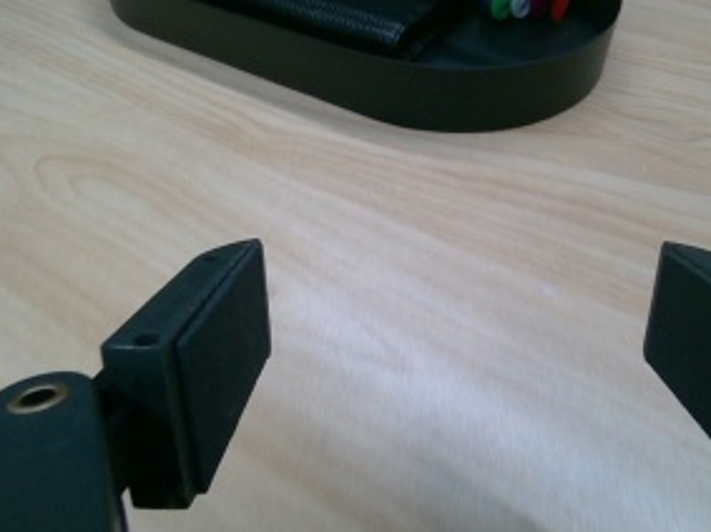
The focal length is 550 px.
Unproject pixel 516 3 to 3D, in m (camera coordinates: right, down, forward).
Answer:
(0.081, -0.132, 0.264)

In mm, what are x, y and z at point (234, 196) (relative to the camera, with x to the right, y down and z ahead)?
(-44, -26, 207)

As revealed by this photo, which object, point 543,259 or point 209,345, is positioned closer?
point 209,345

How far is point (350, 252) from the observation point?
7.28 inches

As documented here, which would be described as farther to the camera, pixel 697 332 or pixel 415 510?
pixel 415 510

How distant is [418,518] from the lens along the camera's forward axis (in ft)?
0.425

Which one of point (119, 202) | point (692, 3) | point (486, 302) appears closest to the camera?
point (486, 302)

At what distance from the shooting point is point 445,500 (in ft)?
0.431

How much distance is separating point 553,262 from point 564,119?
8.2cm

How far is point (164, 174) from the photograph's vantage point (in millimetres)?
218

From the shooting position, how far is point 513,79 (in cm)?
20.3

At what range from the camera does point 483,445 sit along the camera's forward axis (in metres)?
0.139

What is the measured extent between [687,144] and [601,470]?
5.81 inches

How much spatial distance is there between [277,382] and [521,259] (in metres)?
0.087

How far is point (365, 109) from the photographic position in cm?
23.0

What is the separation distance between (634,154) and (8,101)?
0.890ft

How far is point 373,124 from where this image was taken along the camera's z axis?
23.0 centimetres

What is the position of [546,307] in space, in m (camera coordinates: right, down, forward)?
(0.059, 0.013, 0.164)

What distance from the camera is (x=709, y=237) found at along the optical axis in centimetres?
17.7

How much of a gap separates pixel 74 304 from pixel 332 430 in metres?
0.094

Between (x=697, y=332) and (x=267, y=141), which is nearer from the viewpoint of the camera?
(x=697, y=332)

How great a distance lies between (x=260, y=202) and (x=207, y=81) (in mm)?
89

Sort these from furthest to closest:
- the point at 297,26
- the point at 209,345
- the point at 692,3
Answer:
the point at 692,3, the point at 297,26, the point at 209,345
